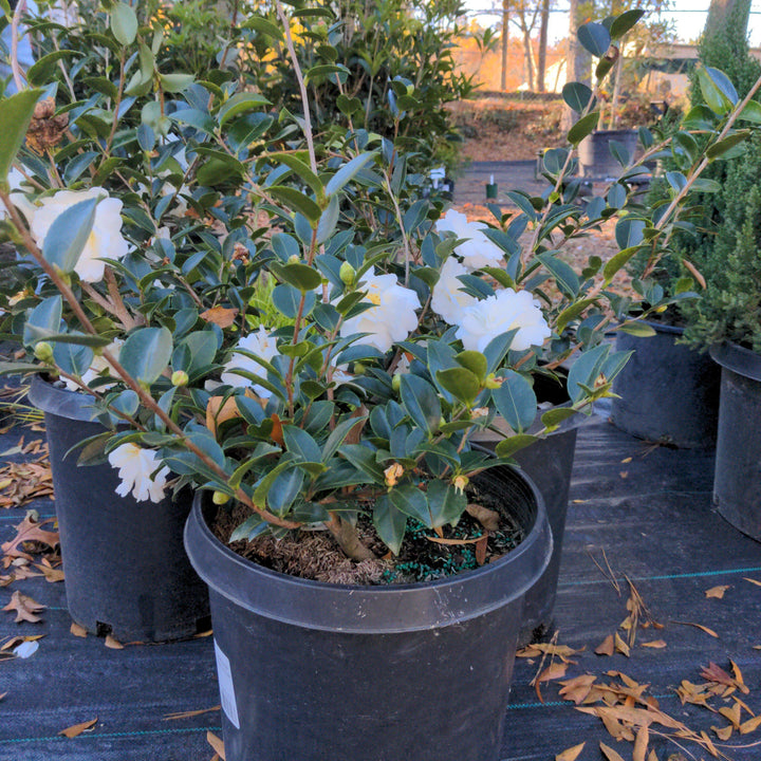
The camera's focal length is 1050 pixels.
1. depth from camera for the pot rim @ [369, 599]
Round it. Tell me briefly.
Around 78 cm.
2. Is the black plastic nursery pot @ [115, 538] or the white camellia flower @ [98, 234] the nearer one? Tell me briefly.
Pretty sure it's the white camellia flower.
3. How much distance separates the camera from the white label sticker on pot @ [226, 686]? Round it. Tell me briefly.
91 cm from the camera.
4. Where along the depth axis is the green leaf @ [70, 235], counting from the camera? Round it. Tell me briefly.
The green leaf @ [70, 235] sits about 65 cm away.
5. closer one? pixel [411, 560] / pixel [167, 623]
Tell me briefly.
Pixel [411, 560] sits closer.
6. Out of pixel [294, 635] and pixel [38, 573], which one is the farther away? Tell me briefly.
Pixel [38, 573] is the more distant one.
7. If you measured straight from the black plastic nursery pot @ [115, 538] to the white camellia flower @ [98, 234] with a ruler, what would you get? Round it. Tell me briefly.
They're about 43 cm apart.
